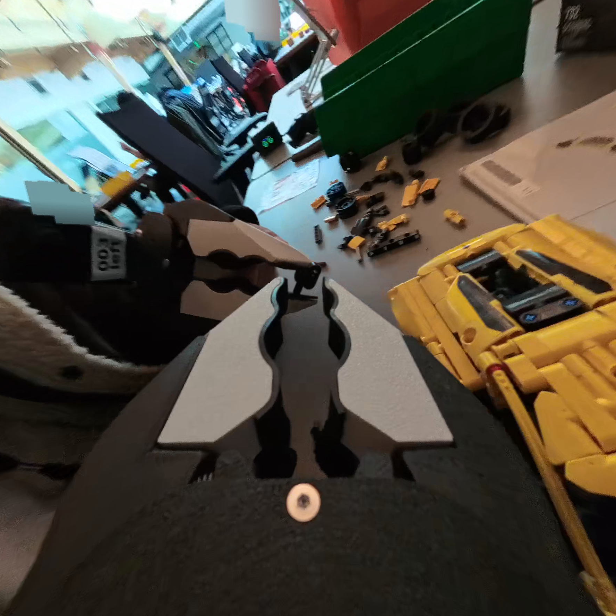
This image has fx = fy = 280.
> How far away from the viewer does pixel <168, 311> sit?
0.21 m, roughly.
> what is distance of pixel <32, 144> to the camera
Approximately 4.57 m.
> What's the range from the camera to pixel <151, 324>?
I'd say 0.33 m.
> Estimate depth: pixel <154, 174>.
About 3.27 m from the camera.
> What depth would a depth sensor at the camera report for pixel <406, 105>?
Roughly 0.41 m from the viewpoint.
